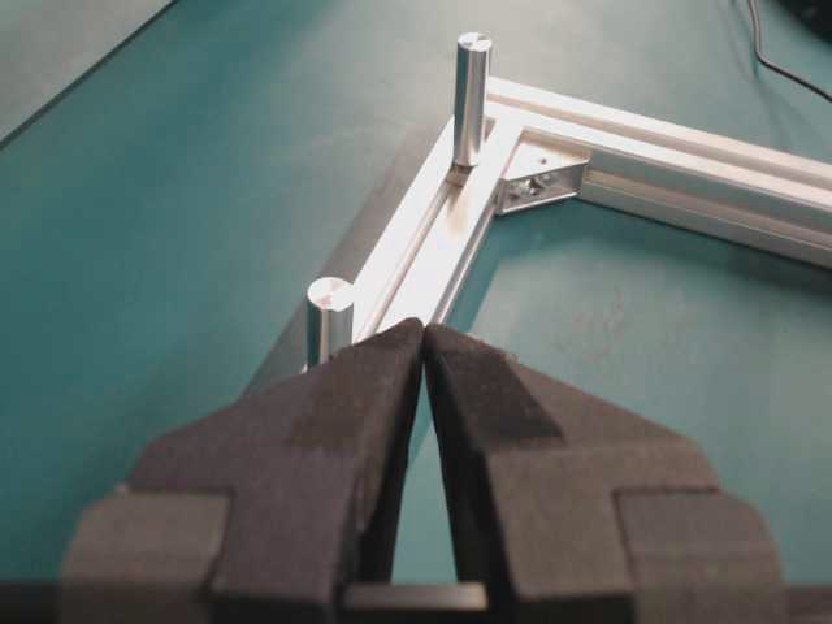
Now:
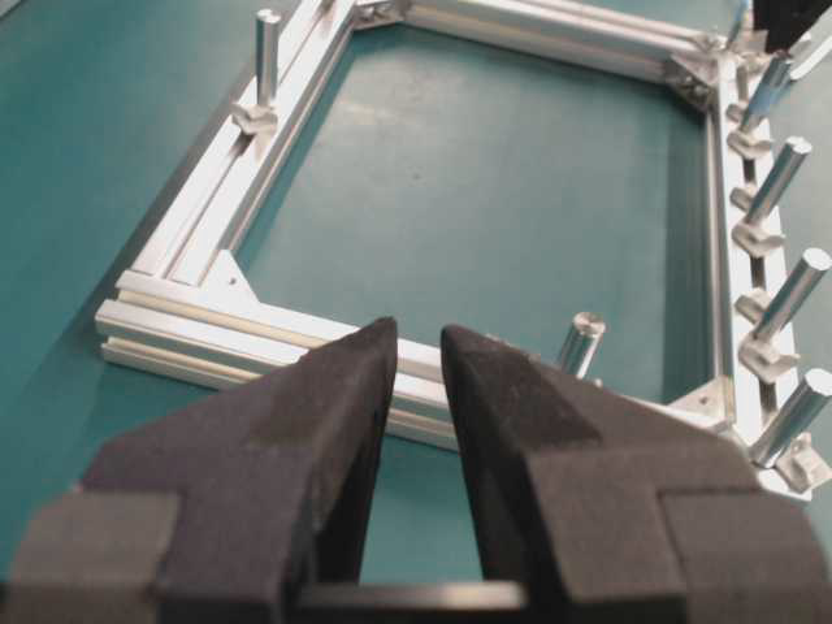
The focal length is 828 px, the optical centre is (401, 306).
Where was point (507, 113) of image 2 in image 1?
[763, 395]
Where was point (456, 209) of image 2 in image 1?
out of view
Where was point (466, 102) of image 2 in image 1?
[687, 367]
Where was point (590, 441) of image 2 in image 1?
on the gripper
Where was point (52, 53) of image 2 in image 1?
[16, 261]
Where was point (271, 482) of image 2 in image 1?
on the gripper
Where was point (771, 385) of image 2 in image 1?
out of view
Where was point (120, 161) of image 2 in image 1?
[71, 504]
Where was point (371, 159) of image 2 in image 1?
hidden
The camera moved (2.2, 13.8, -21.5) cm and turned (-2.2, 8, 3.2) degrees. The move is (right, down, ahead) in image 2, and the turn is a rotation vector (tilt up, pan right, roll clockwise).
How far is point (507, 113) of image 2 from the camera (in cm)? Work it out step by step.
In image 1: (763, 395)
Lens distortion: small
Corrected for the turn = (763, 395) rotated by (2.2, -8, -3.2) degrees = (635, 343)
Parallax in y = 343 - 113 = 230 px
Pixels from centre = 343 - 306 = 37 px
Depth = (focal length * move down - pixels from centre * move ahead) / parallax = (828 * 13.8 - 37 * (-21.5)) / 230 = (11426.4 - (-795.5)) / 230 = 12221.9 / 230 = 53.1 cm
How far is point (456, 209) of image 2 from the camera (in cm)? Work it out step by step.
In image 1: out of view, so can't triangulate
Depth: about 46.4 cm
